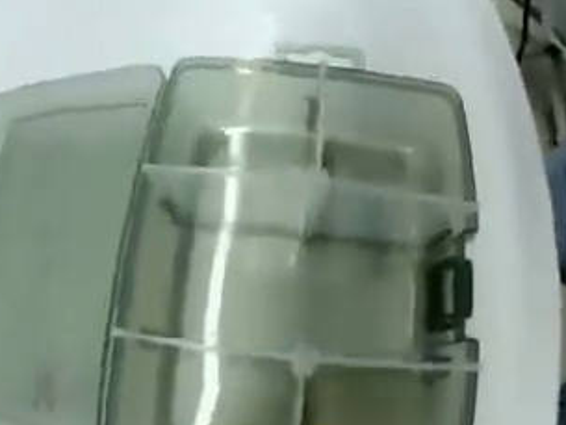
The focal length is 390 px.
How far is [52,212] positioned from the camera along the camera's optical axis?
0.160 meters

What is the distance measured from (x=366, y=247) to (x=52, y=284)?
13.8 cm

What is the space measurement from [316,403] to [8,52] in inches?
11.62

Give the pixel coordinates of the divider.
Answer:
(294, 359)

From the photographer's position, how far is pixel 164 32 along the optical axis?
0.708 feet

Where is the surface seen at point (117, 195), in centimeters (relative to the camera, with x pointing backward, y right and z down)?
(-16.2, -7.2, -0.9)

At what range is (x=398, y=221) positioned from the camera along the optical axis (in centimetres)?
14.7

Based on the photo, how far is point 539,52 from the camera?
1.113 m

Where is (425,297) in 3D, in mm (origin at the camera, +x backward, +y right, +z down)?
(-159, 62, 35)

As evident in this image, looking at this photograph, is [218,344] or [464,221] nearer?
[464,221]

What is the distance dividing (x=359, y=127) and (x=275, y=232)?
0.062 meters

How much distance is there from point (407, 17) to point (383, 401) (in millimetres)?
226

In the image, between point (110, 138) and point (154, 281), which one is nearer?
point (154, 281)

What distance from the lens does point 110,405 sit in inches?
4.12

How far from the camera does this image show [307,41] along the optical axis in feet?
0.703

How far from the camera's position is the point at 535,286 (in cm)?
16.9

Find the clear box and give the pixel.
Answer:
(292, 297)

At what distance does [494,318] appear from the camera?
0.163m
